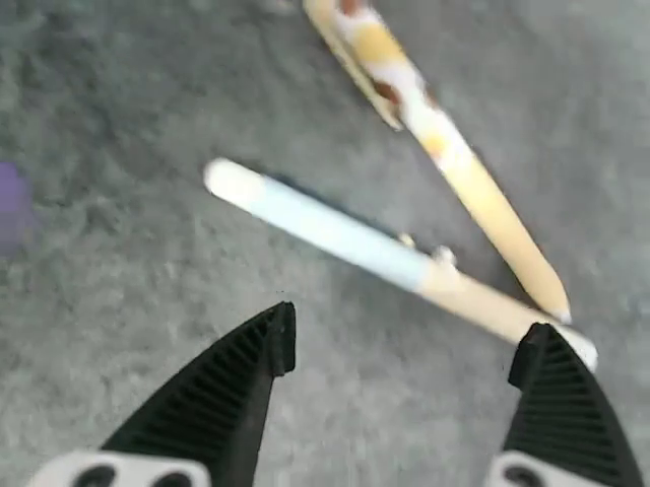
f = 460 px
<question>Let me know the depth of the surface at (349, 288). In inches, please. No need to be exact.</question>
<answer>roughly 6 inches</answer>
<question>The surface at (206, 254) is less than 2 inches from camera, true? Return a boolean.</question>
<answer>false</answer>
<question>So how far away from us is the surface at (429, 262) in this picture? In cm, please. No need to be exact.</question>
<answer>roughly 15 centimetres</answer>
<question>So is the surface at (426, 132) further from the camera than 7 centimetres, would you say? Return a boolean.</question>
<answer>true</answer>
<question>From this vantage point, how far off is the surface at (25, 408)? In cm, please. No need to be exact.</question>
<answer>roughly 16 centimetres</answer>
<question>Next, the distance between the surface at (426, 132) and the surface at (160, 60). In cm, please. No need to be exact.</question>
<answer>roughly 8 centimetres</answer>
